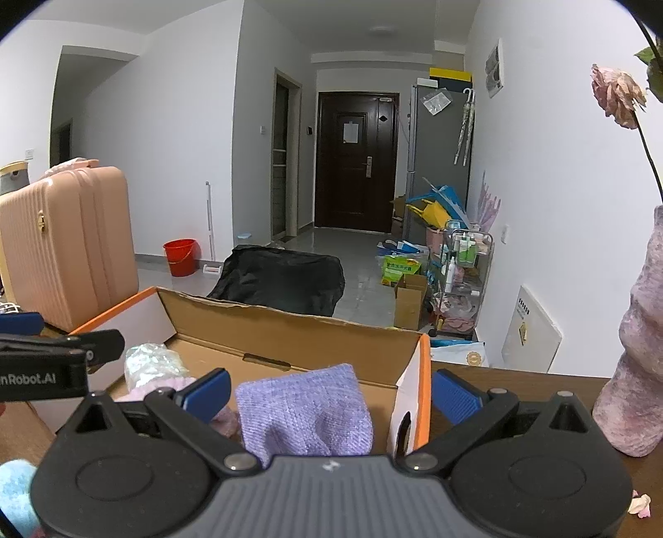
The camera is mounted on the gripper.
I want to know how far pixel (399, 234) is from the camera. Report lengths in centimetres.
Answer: 411 centimeters.
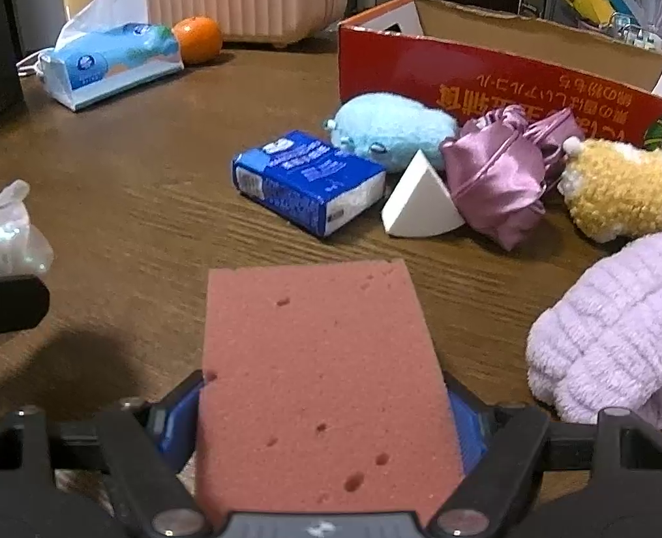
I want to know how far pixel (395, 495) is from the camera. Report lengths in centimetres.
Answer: 10 centimeters.
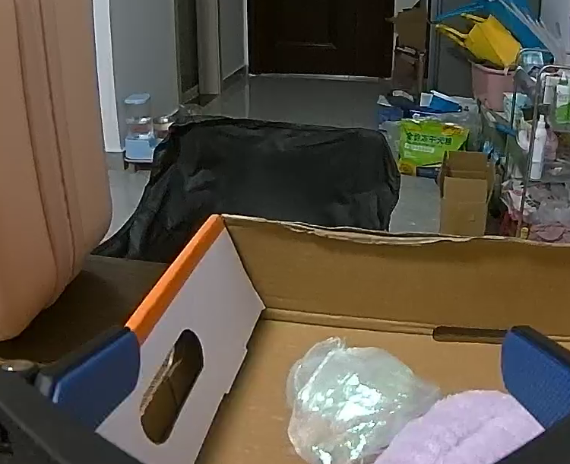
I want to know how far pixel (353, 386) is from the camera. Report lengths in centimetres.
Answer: 22 centimeters.
